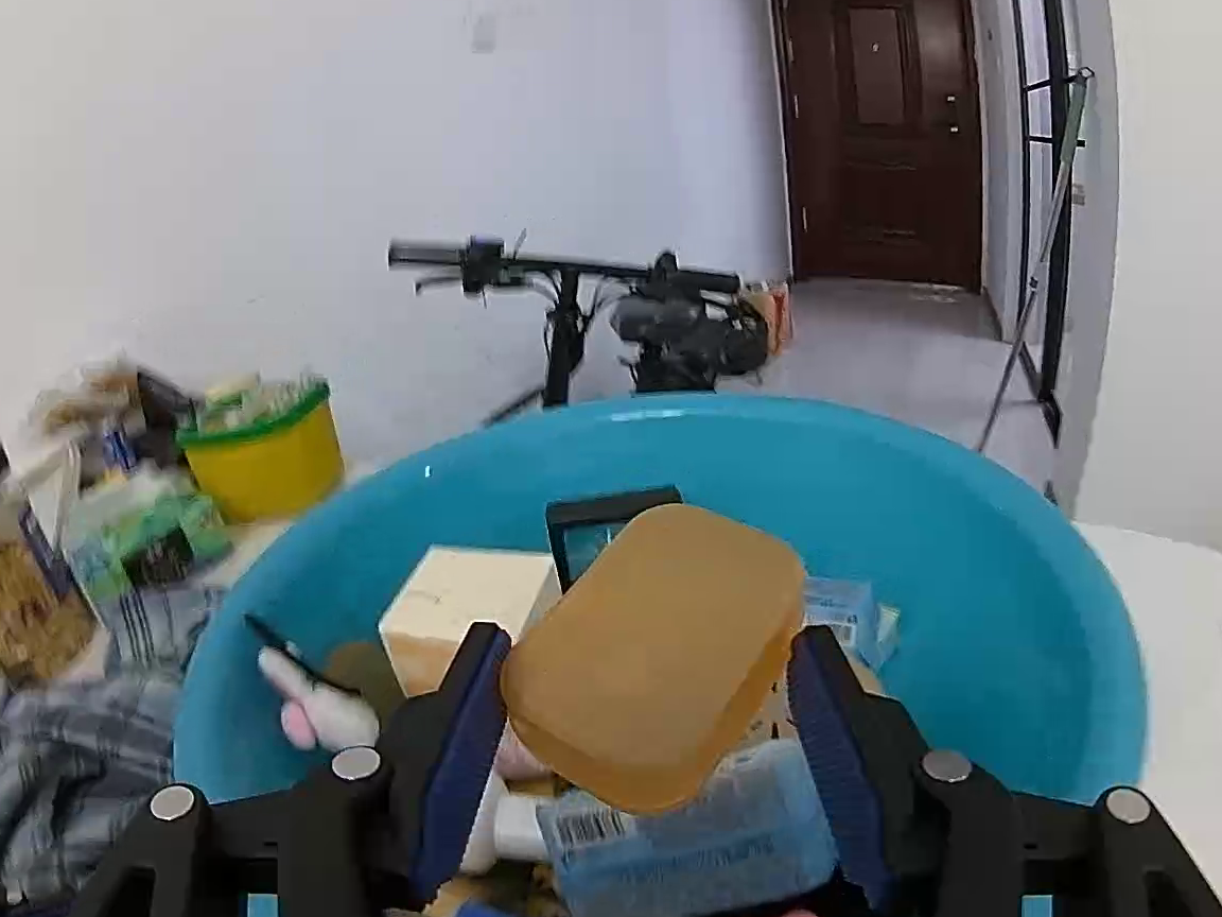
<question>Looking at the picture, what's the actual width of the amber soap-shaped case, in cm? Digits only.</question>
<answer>4.3</answer>
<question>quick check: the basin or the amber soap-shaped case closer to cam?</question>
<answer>amber soap-shaped case</answer>
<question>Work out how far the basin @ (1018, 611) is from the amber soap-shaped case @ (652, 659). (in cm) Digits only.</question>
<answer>17.8</answer>
